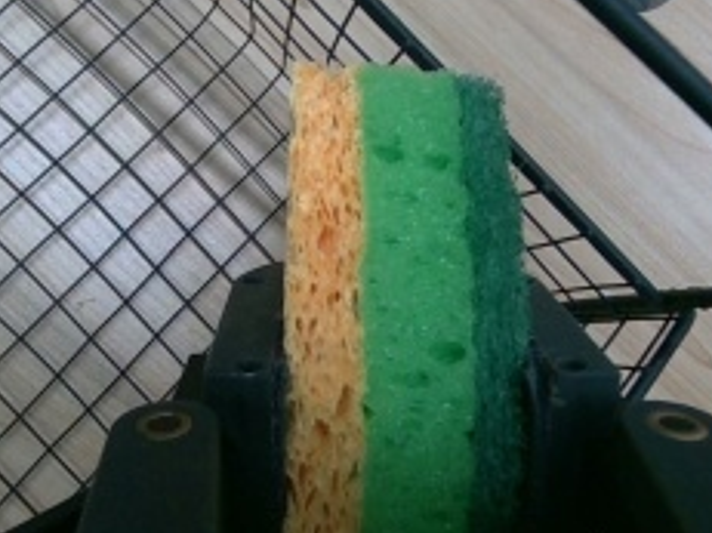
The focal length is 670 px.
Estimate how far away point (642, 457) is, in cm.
6.6
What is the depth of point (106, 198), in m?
0.18
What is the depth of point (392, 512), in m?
0.07
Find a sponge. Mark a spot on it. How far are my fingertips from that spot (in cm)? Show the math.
Where the fingertips would meet: pixel (378, 312), depth ≈ 11.2 cm
Sponge: pixel (405, 281), depth ≈ 7.6 cm
Ahead = object depth − fingertip depth = 7.6 − 11.2 = -3.6 cm
Right of the fingertips ≈ 0.0 cm
Down from the fingertips ≈ -0.6 cm
Total distance = √(ahead² + right² + down²) = √((-3.6)² + 0.0² + (-0.6)²) = 3.6 cm
